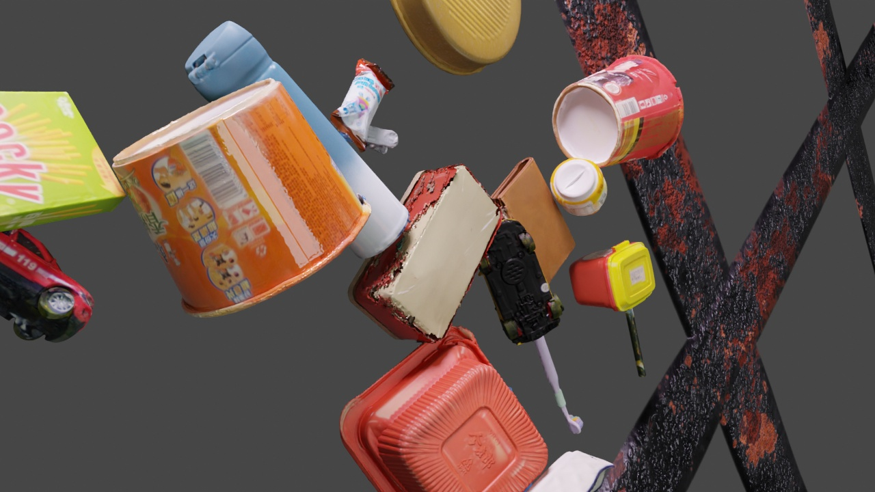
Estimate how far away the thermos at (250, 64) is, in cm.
52.8
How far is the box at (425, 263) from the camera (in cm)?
60.8
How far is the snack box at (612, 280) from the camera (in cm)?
80.8
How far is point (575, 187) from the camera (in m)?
0.749
